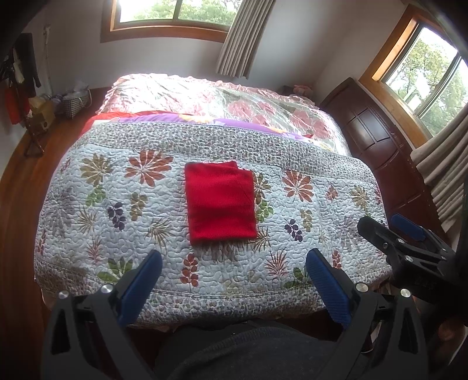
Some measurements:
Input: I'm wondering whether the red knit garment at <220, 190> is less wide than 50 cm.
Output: yes
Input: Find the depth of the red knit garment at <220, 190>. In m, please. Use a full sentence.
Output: Along the camera's viewing axis, the red knit garment at <220, 190> is 0.589 m out.
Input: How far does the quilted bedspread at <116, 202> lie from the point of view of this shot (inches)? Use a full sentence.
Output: Looking through the camera, the quilted bedspread at <116, 202> is about 19.2 in away.
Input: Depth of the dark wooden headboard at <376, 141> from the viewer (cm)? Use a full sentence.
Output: The dark wooden headboard at <376, 141> is at a depth of 108.0 cm.
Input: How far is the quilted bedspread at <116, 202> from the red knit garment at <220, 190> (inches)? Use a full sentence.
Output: The real-world distance between the quilted bedspread at <116, 202> and the red knit garment at <220, 190> is approximately 13.8 in.
